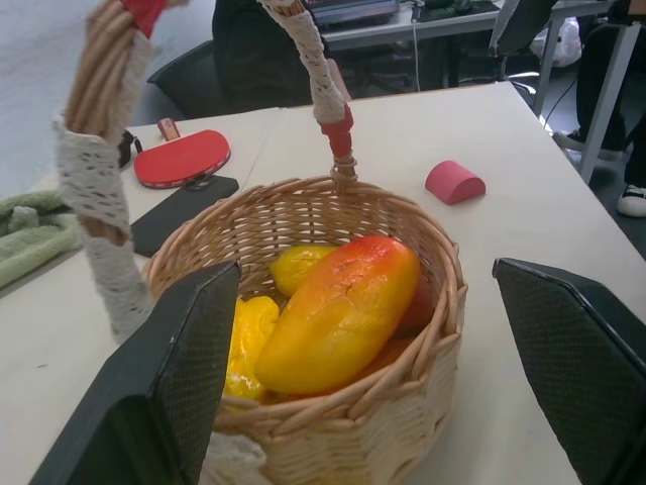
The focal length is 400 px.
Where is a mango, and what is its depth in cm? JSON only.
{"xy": [338, 314], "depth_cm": 21.9}
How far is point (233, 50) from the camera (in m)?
0.878
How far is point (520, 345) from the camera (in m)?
0.093
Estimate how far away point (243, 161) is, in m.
0.598
